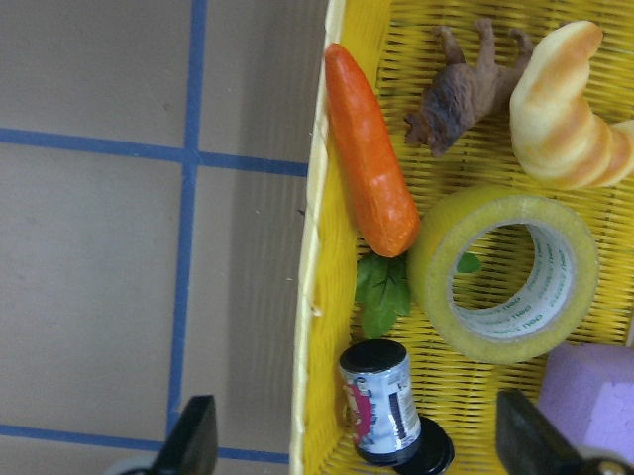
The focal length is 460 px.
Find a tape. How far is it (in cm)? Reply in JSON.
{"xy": [520, 329], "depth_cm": 30.2}
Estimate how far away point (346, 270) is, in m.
0.315
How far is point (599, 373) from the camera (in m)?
0.302
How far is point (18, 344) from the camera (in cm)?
35.3
